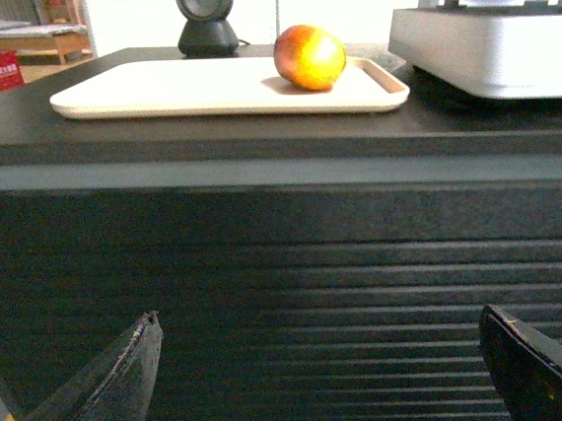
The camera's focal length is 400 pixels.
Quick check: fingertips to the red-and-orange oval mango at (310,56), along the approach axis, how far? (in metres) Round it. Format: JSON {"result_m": 0.32}
